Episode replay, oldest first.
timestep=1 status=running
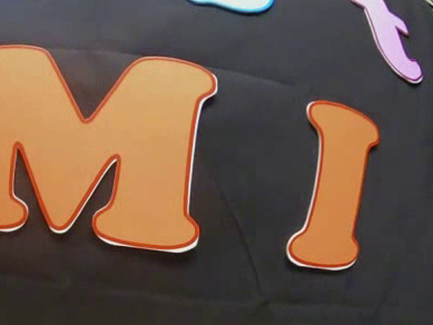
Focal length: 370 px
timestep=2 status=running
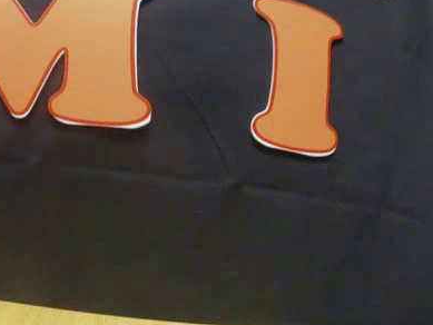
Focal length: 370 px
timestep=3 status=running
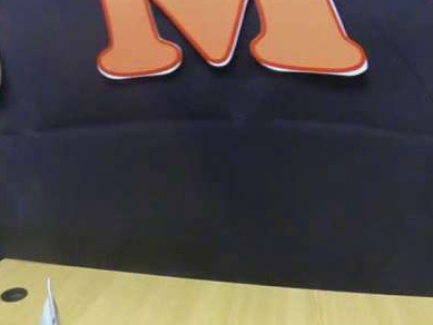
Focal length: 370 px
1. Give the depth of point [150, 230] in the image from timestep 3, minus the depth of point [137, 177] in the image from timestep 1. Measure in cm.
9.8 centimeters
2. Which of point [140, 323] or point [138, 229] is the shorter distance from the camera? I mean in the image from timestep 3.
Point [140, 323]
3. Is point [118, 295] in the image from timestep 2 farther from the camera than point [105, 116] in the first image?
Yes
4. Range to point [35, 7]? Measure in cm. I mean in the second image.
48.2 centimeters
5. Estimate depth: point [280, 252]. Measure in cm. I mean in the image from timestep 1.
54.7 centimeters
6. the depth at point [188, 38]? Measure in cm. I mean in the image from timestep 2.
53.5 centimeters
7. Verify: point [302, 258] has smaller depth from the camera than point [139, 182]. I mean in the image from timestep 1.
No
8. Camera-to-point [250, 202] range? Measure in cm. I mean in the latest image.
53.8 centimeters
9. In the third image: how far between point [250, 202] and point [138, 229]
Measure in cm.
20.1 centimeters
